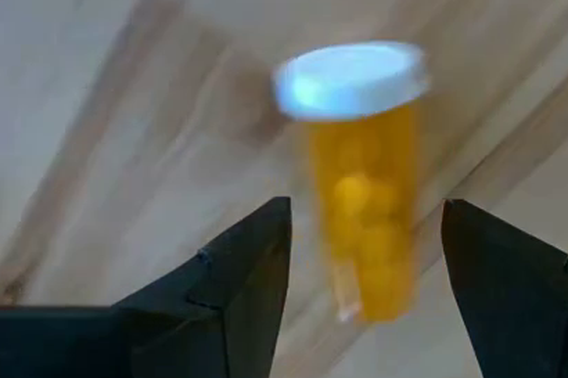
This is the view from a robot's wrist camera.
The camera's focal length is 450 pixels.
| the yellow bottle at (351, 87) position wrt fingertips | left: 0.7 cm, up: 3.5 cm, back: 0.8 cm |
